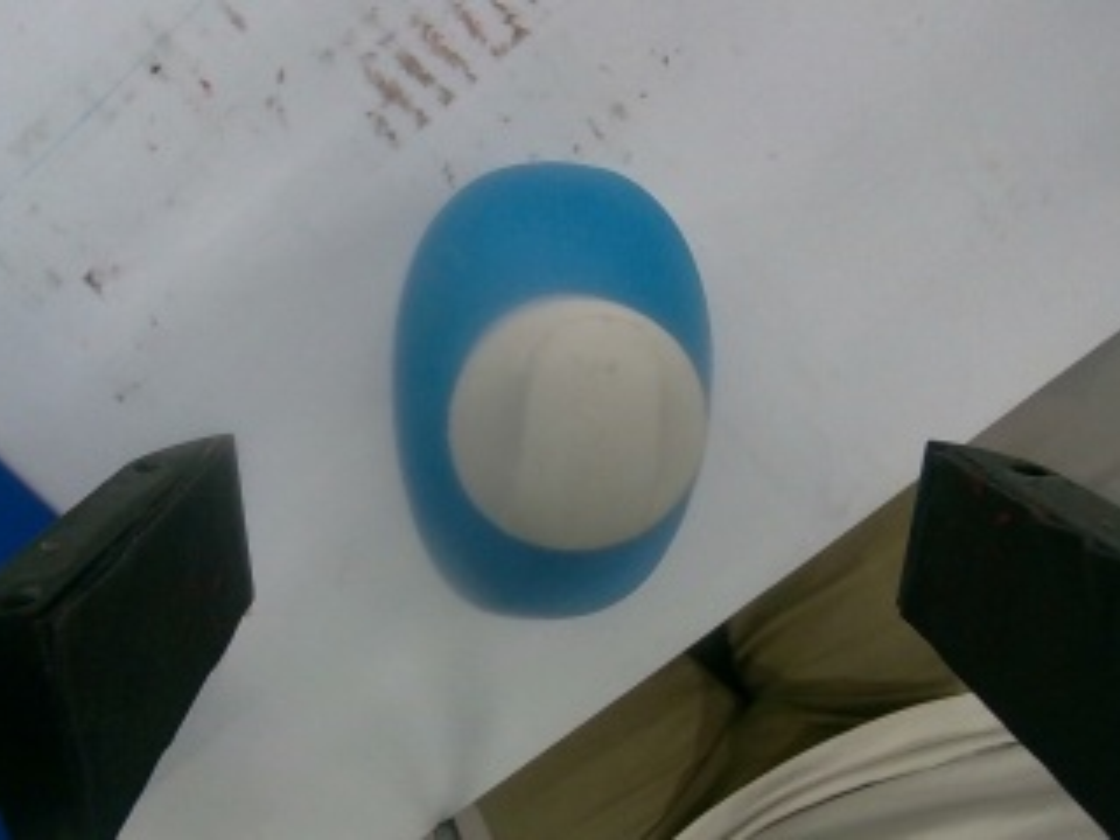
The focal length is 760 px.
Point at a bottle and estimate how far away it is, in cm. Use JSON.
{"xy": [551, 397], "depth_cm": 8.6}
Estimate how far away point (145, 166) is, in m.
0.268
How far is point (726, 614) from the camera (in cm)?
32.0
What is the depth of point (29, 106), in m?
0.262
